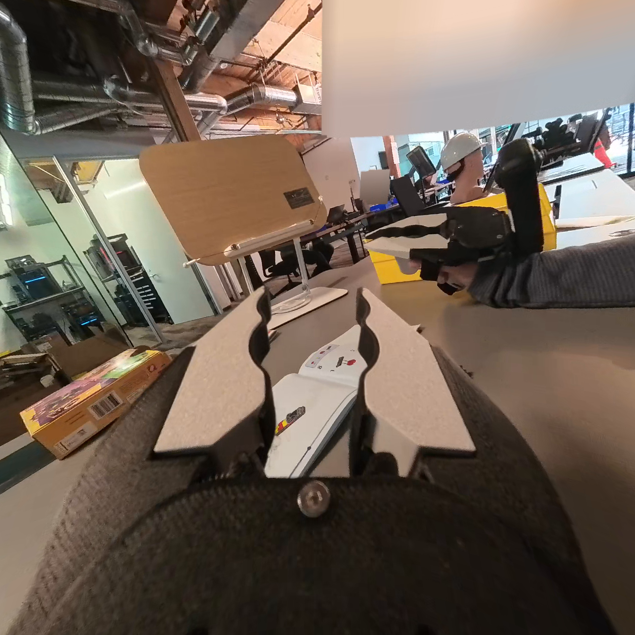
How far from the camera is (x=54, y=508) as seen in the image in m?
0.24

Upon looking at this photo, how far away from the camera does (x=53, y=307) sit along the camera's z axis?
15.652 ft

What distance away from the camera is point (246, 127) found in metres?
4.82

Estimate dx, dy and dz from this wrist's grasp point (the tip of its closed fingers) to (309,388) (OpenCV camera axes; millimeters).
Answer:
(-9, 89, 124)

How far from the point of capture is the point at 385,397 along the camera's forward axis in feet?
0.25

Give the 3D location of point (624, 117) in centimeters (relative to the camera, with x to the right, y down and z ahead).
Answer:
(464.0, -302.3, 402.2)

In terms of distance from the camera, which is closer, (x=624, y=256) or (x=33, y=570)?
(x=33, y=570)

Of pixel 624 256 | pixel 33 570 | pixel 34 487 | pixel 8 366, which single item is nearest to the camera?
pixel 33 570

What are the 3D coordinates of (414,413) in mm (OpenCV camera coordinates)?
(26, 25, 71)

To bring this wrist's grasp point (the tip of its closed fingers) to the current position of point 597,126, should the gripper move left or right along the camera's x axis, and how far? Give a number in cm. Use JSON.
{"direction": "right", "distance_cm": 295.3}

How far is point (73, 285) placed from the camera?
4600 mm

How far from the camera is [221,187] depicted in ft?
1.71

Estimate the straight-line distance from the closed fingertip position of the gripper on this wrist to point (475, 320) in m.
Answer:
0.25

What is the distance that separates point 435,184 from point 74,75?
498.9cm

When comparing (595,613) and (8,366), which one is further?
(8,366)

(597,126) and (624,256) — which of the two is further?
(597,126)

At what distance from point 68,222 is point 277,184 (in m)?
5.11

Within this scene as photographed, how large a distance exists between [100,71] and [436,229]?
3578 millimetres

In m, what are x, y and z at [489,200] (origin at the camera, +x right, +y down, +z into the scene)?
(0.357, -0.242, 0.552)

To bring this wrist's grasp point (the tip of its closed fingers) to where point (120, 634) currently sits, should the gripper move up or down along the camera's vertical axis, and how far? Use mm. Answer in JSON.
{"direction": "down", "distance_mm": 58}

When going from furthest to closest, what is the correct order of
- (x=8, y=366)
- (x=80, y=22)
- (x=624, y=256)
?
(x=80, y=22) > (x=8, y=366) > (x=624, y=256)

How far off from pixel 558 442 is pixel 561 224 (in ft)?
2.27

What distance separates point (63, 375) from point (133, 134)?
121.35 inches

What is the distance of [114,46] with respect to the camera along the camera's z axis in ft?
8.40

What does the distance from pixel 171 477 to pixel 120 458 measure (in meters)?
0.01

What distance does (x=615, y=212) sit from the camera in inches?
25.09

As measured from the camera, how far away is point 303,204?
2.005 ft
